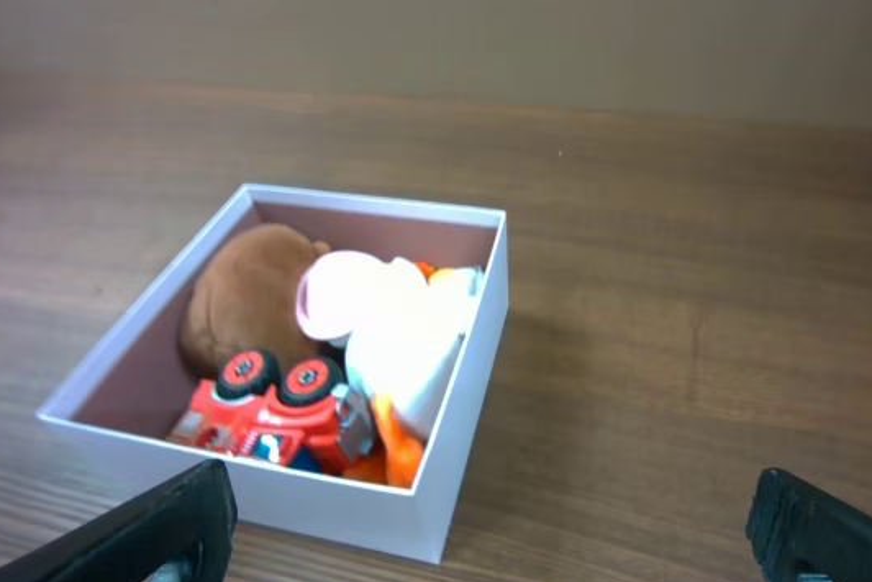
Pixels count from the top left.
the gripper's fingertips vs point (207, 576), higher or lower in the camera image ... higher
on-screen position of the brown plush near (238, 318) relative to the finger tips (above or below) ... above
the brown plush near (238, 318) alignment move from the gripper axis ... 15.6cm to the left, then 7.2cm down
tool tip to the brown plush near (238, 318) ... 26.7cm
